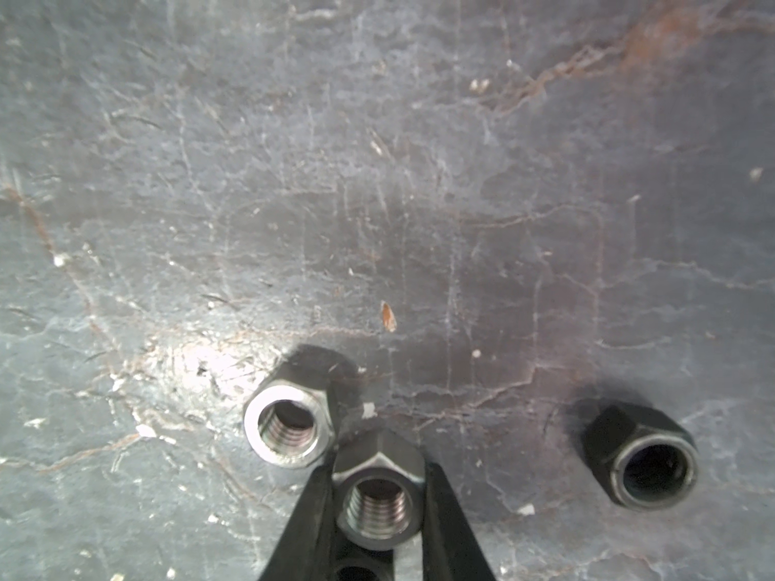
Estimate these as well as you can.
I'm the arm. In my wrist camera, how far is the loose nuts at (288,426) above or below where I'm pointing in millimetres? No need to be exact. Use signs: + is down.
-16
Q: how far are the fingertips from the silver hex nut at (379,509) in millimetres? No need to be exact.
8
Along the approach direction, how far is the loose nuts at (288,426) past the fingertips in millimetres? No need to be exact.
7
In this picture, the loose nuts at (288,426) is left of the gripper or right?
left
